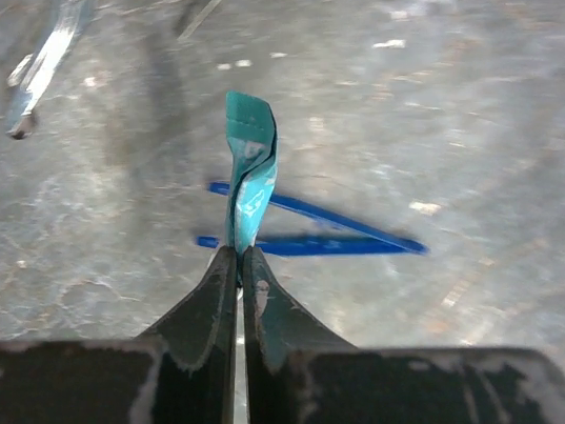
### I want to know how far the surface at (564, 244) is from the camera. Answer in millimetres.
The surface at (564, 244) sits about 249 mm away.

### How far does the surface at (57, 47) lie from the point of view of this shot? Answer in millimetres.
Roughly 150 mm from the viewpoint.

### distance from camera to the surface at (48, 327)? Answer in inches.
Roughly 7.7 in.

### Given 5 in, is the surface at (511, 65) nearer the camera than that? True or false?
false

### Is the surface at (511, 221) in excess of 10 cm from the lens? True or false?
true

